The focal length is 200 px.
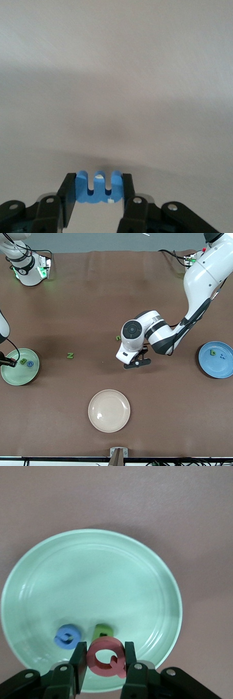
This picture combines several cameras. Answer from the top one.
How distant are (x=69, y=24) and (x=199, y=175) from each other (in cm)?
17.3

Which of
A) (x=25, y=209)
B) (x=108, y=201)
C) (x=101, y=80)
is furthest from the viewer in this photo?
(x=101, y=80)

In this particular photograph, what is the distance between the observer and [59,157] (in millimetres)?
184

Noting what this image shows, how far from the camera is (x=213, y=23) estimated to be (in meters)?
0.156

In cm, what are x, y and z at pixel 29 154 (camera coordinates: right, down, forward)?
(-8.3, 3.7, 18.6)

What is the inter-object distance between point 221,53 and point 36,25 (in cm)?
15.4

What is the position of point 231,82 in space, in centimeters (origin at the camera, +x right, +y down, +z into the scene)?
(9.4, -2.8, 16.3)

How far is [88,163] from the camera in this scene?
0.602 feet

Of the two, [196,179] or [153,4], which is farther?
[196,179]

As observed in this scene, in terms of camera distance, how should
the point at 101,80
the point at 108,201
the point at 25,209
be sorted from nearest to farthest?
the point at 25,209 → the point at 108,201 → the point at 101,80

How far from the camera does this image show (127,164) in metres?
0.181

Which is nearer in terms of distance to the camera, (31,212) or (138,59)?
(31,212)

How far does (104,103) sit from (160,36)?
0.072 metres

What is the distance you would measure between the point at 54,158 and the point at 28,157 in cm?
2.6

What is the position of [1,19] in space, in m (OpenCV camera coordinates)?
(-0.098, -0.083, 0.165)

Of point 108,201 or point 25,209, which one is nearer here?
point 25,209

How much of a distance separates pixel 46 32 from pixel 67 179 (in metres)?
0.122

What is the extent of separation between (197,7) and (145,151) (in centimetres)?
12.4

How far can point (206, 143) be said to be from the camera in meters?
0.173

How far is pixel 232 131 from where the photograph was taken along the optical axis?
6.69 inches

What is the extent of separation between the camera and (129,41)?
6.38 inches

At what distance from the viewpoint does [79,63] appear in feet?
0.551

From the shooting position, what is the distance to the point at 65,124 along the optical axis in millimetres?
178
